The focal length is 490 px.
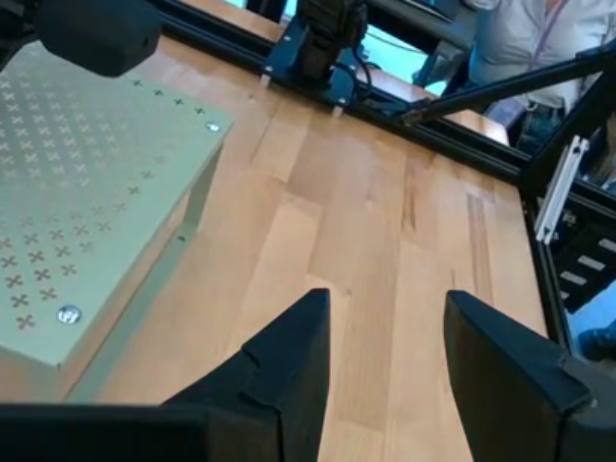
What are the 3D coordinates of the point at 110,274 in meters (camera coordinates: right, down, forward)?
(-0.100, 0.022, 0.255)

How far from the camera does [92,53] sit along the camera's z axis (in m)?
0.24

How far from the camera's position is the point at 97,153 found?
0.30 meters

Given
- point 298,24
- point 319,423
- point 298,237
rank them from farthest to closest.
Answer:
point 298,24
point 298,237
point 319,423

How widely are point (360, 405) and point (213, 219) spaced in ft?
0.73

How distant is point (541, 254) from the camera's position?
62.8cm

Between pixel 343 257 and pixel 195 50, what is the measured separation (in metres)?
0.37

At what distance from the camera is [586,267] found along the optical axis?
772 mm

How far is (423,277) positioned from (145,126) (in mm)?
330

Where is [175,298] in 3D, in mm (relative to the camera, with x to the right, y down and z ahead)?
(-109, 56, 414)

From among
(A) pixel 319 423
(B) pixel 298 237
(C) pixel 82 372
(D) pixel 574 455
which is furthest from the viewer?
(B) pixel 298 237

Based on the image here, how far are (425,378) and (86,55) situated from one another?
367mm

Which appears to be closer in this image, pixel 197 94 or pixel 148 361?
pixel 148 361

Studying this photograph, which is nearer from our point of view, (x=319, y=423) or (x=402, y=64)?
(x=319, y=423)

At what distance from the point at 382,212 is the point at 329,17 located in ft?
0.83

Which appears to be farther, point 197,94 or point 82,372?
point 197,94

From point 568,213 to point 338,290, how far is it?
457mm

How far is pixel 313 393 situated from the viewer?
80mm

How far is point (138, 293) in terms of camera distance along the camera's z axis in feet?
1.33

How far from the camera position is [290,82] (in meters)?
0.66

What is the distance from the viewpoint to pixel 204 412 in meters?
0.04

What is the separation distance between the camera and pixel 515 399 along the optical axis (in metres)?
0.07

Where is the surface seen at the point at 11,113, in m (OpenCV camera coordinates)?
(-0.177, -0.070, 0.301)
